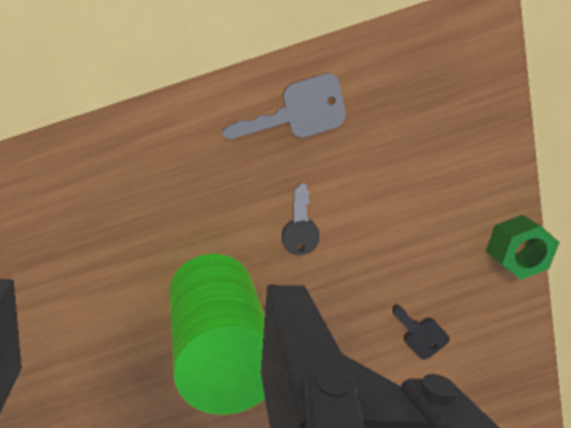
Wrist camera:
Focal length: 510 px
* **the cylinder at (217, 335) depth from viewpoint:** 20.0 cm
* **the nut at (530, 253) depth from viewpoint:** 28.7 cm
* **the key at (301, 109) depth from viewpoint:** 22.8 cm
